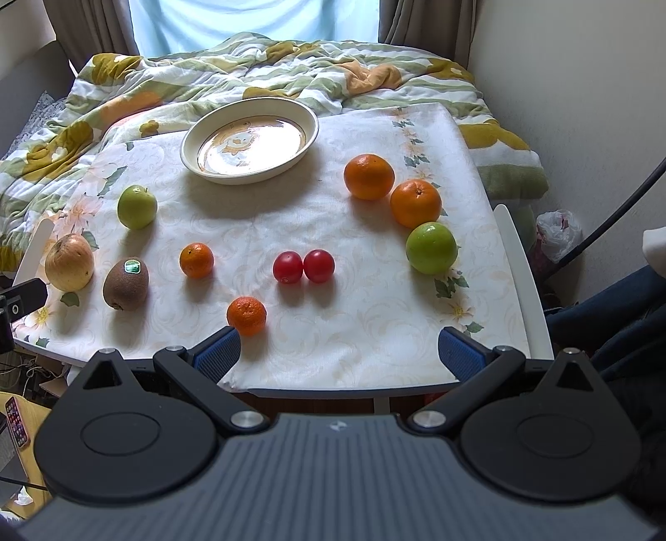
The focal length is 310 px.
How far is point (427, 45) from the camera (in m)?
1.20
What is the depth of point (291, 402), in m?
0.24
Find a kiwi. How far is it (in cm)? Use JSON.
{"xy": [125, 284], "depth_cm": 25.6}
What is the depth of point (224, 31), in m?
1.21
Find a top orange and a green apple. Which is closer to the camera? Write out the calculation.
Top orange: at (369, 173), depth ≈ 33.3 cm
Green apple: at (431, 243), depth ≈ 27.9 cm
Depths: 27.9 < 33.3
Closer: green apple
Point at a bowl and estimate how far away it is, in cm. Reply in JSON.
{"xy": [248, 141], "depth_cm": 42.0}
